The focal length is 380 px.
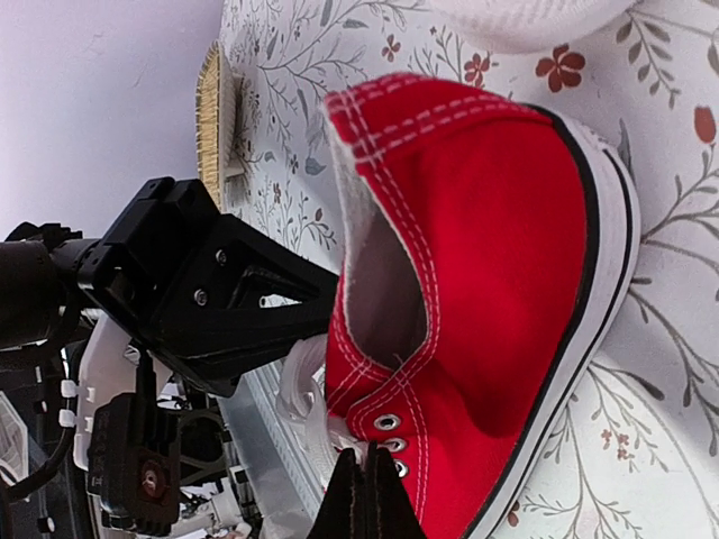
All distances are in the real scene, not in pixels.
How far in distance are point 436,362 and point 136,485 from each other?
0.376 ft

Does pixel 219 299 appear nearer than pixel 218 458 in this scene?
Yes

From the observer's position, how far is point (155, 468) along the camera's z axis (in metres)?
0.119

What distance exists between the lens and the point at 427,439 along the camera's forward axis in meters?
0.126

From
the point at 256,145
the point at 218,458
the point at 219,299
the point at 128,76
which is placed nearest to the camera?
the point at 219,299

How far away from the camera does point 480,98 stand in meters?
0.070

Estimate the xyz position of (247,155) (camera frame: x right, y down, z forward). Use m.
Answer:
(-0.119, -0.117, 0.380)

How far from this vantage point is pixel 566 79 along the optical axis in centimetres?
9.5

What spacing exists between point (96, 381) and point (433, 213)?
14.5 centimetres

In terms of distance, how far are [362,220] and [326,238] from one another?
0.160 meters

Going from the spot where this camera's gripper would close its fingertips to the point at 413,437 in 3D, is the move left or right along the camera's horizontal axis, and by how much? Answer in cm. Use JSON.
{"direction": "right", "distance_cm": 1.8}

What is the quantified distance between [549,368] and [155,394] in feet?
0.485

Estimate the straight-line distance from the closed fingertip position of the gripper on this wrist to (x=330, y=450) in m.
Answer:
0.026

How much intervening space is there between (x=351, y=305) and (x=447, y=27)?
0.117 meters

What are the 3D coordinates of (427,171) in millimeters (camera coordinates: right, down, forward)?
(13, -19, 73)

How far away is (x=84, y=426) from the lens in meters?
0.113

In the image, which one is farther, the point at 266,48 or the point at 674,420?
the point at 266,48

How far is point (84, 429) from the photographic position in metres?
0.112

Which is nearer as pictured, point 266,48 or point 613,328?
point 613,328

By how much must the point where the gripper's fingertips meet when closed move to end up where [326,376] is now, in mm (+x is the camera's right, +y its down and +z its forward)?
(-13, -17, 27)

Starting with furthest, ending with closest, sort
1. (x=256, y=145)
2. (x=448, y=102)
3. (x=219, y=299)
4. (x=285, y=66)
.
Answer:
(x=256, y=145) > (x=285, y=66) > (x=219, y=299) > (x=448, y=102)

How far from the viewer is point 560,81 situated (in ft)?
0.319

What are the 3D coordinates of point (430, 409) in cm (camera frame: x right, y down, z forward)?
(2.3, 4.7, 12.0)

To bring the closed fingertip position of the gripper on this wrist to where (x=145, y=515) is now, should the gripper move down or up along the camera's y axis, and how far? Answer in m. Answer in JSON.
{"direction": "down", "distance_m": 0.037}

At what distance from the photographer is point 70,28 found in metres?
0.403

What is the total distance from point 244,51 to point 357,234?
393 millimetres

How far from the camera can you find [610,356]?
0.095m
